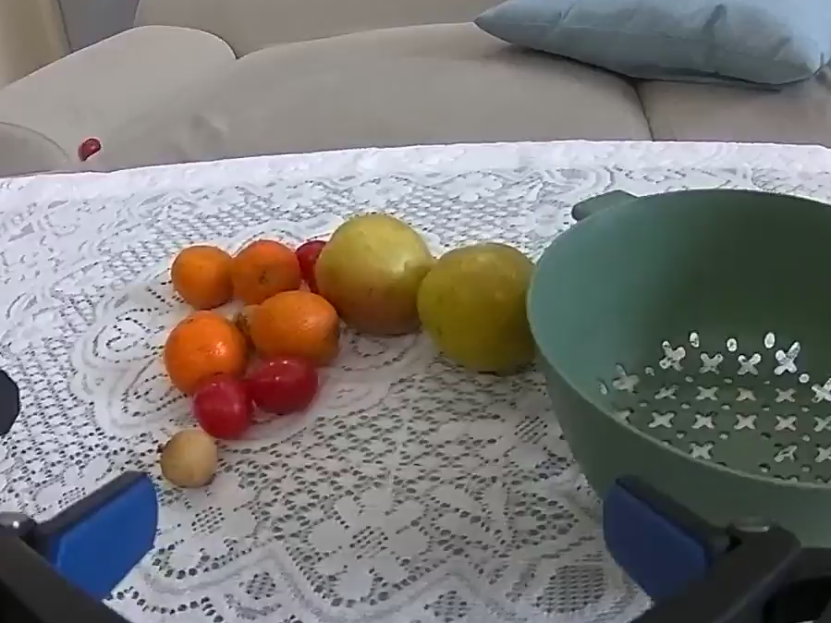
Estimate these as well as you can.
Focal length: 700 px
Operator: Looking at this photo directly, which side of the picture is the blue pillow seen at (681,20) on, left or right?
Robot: right
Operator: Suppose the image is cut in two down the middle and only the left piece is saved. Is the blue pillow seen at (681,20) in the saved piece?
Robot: no
